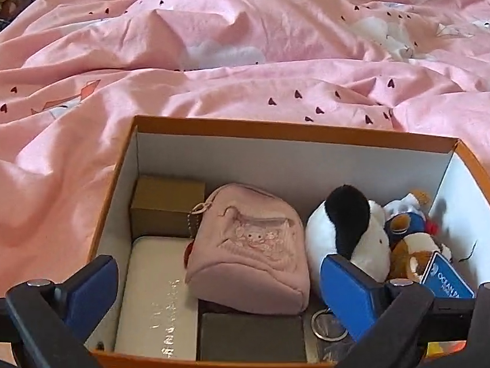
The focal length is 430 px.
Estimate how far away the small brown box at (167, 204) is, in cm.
37.3
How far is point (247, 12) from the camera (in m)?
0.67
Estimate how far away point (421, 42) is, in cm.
83.0
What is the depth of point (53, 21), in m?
0.81
